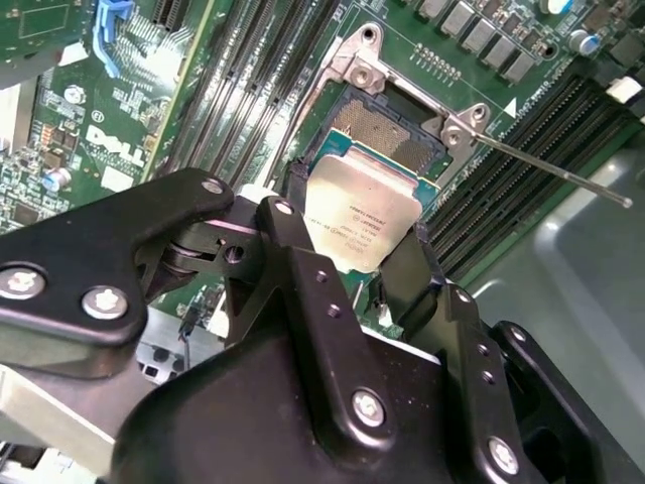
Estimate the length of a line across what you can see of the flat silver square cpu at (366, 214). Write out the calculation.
Actual size ≈ 4.3 cm
Opposite edges: (306, 180), (403, 236)
Apparent size = √((403 - 306)² + (236 - 180)²) = 112 px
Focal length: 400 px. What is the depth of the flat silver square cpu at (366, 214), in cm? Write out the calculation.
Depth = focal length · actual size / apparent size = 400 · 4.3 / 112 = 15.4 cm
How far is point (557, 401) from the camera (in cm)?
9.4
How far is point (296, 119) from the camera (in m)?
0.168
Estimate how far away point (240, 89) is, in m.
0.161
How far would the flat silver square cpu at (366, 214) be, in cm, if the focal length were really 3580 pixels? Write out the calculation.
Depth = focal length · actual size / apparent size = 3580 · 4.3 / 112 = 137.4 cm
